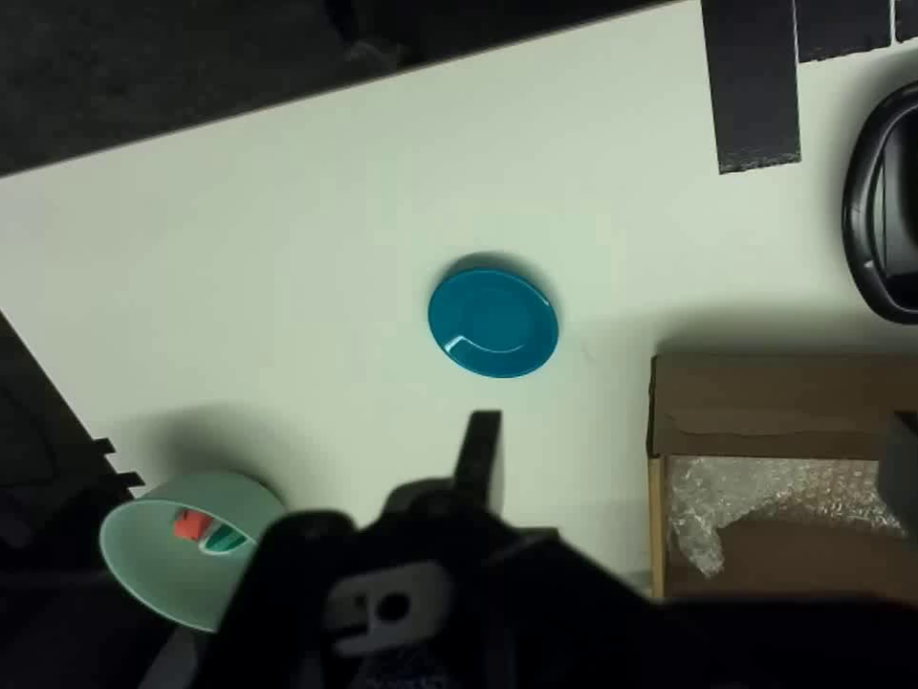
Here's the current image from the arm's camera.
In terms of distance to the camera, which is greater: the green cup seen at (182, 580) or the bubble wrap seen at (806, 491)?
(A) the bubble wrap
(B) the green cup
(B)
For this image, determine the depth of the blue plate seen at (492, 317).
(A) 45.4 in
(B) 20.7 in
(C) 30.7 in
(B)
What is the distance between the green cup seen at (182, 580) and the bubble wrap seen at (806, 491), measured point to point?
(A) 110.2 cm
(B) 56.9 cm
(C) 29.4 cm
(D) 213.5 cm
(B)
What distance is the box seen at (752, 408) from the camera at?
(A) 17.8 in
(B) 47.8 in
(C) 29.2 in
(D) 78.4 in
(A)
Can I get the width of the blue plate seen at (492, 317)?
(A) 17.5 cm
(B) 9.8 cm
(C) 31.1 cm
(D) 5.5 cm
(B)
